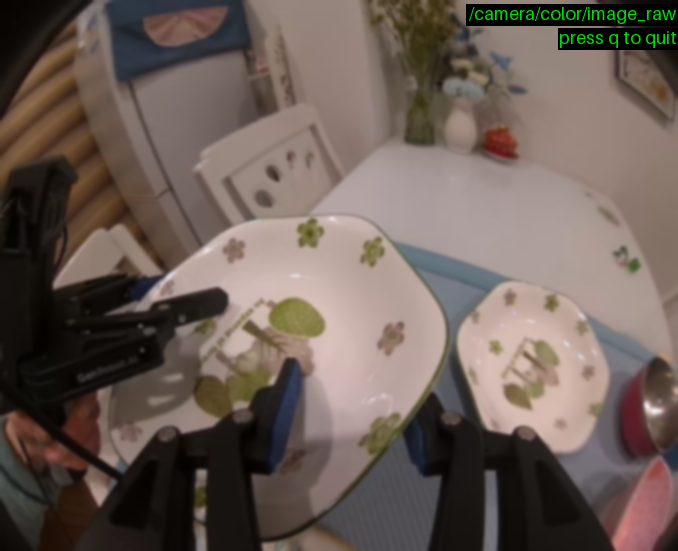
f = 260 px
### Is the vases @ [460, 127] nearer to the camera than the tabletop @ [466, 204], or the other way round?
tabletop

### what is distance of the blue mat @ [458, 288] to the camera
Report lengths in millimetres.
287

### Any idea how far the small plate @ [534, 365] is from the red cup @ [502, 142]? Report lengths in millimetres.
608

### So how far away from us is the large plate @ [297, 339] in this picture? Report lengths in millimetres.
144

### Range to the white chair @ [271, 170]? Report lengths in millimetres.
458

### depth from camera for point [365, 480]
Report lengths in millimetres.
181

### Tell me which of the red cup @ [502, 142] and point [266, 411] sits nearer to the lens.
point [266, 411]

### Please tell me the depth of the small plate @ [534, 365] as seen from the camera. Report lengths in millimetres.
212

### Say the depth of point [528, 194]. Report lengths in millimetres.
441

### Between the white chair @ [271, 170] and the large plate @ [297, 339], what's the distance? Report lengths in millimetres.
435

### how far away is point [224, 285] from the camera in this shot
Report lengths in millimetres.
172

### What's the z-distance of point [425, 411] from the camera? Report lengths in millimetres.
83

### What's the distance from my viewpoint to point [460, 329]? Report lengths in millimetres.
221

